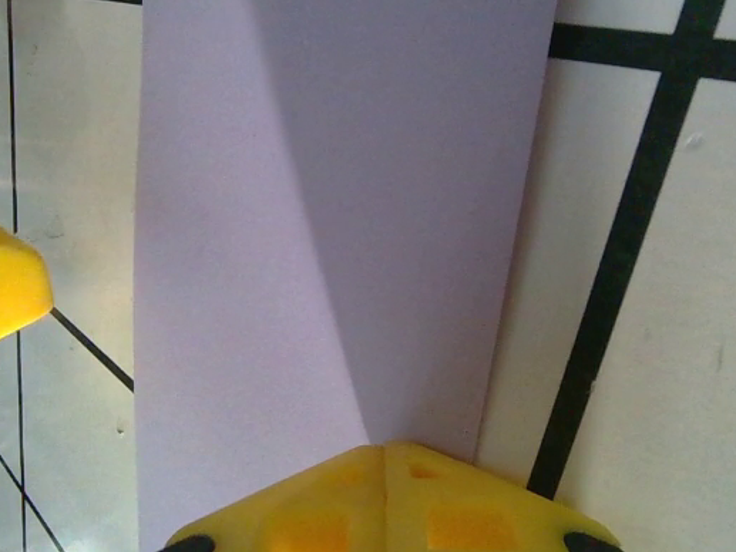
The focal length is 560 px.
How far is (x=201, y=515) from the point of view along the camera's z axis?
0.463 ft

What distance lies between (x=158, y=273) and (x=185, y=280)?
0.012m

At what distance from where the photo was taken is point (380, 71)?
8.5cm

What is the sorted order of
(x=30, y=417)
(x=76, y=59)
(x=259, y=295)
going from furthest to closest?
1. (x=30, y=417)
2. (x=76, y=59)
3. (x=259, y=295)

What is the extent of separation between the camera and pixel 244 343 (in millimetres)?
118

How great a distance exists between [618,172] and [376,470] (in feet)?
0.166

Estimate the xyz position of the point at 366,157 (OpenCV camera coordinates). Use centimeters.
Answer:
(0.0, -1.9, 8.9)

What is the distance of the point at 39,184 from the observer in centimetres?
18.1

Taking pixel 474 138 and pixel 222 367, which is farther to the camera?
pixel 222 367

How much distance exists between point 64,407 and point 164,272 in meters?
0.093

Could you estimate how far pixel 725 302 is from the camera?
6.0 centimetres

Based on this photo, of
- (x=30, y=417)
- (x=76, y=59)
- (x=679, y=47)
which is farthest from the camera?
(x=30, y=417)

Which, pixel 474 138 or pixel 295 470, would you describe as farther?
pixel 295 470

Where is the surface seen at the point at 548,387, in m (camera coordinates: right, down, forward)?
(0.024, 0.015, 0.075)

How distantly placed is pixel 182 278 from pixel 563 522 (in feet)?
0.319

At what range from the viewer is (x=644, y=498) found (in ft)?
0.226

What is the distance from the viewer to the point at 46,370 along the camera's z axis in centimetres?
20.2

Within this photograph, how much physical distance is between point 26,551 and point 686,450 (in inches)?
11.35

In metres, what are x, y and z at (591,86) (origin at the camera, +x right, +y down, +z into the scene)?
(0.026, -0.022, 0.066)

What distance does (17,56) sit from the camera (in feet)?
0.585

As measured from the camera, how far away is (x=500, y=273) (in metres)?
0.077

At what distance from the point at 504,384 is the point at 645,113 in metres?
0.040

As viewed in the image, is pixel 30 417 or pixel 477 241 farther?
pixel 30 417
